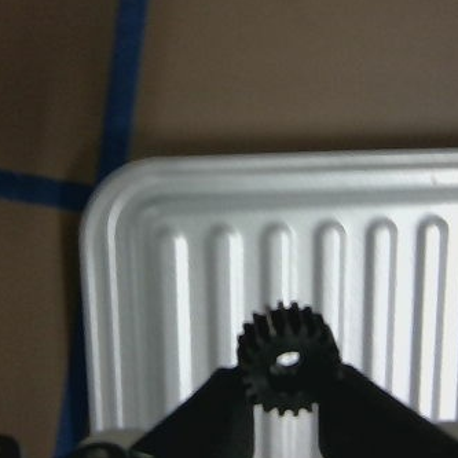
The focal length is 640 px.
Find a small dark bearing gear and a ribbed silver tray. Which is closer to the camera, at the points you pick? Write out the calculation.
Small dark bearing gear: pixel (289, 354), depth ≈ 13.2 cm
Ribbed silver tray: pixel (454, 268), depth ≈ 24.6 cm
Depths: 13.2 < 24.6
Answer: small dark bearing gear
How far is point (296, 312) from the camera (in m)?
0.14
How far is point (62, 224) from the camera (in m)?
0.22
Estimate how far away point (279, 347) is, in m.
0.13
